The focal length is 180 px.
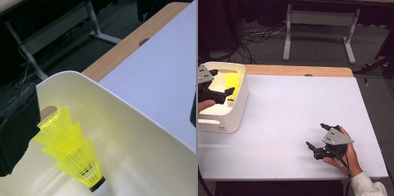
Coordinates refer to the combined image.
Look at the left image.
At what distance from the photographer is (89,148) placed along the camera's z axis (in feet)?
0.84

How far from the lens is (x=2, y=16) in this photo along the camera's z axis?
2.863 feet

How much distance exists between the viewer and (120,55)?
20.12 inches

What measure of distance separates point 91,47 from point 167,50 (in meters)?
1.49

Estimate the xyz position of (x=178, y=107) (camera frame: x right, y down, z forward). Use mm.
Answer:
(149, 17, 323)

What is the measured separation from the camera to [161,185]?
0.23 m

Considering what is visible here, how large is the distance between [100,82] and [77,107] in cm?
16.7

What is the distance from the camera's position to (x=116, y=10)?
7.510 feet

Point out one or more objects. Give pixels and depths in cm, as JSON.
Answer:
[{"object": "yellow shuttlecock", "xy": [71, 151], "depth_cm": 24.2}]

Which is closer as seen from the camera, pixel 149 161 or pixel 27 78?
pixel 149 161

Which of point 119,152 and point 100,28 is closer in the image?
point 119,152

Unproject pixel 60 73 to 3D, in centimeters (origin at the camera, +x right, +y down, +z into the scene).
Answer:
(-4.9, -3.2, 23.9)

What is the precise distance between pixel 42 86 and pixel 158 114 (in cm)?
21.1

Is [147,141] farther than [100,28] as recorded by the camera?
No

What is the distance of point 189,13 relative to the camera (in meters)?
0.53

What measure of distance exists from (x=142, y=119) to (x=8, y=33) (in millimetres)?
1580

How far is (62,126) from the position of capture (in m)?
0.24

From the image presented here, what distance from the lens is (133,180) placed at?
0.842 ft
